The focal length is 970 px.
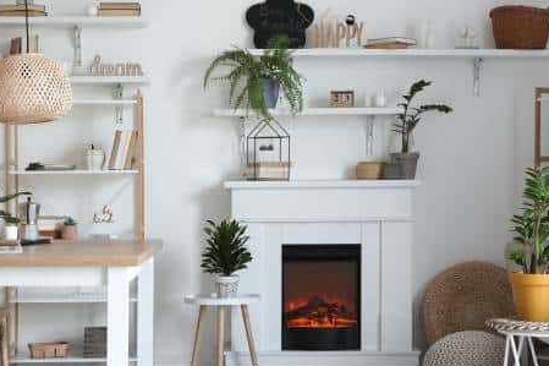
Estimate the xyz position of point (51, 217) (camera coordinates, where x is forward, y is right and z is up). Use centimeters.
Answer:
(554, -128, -20)

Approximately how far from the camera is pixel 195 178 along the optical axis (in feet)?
19.1

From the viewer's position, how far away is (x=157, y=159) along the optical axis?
581 cm

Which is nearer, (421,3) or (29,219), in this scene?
(29,219)

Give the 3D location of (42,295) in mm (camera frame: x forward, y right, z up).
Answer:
(5520, -1329, -643)

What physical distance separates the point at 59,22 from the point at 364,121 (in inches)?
74.2

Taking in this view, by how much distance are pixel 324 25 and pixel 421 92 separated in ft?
2.32

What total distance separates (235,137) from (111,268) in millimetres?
2294

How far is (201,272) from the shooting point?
19.1 feet

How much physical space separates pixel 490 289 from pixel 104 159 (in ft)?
7.89

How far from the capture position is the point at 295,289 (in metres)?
5.69

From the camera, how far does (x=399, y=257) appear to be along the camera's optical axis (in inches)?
222

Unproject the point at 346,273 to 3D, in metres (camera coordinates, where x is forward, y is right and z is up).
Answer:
(5.69, 0.42, -0.53)

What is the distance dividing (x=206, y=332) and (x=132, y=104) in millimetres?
1427

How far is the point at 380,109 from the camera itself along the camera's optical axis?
5640 mm

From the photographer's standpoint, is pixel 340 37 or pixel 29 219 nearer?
pixel 29 219

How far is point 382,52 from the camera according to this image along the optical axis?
5.69 m

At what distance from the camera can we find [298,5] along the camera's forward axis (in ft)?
19.1

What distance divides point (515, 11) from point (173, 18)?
2.00 m

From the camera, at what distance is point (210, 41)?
5.83 m

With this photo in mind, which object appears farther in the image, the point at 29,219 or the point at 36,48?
the point at 36,48
